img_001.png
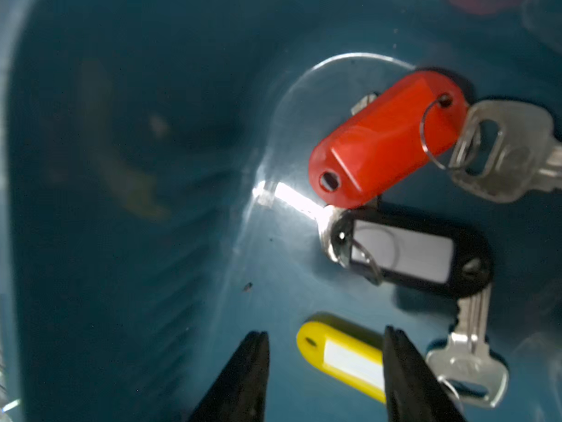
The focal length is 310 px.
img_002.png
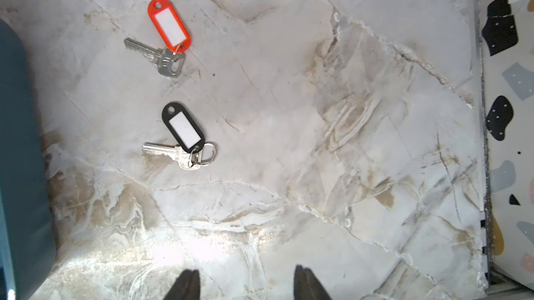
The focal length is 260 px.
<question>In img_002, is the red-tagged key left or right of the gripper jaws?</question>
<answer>left</answer>
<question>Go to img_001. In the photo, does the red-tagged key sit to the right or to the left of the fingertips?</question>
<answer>right</answer>
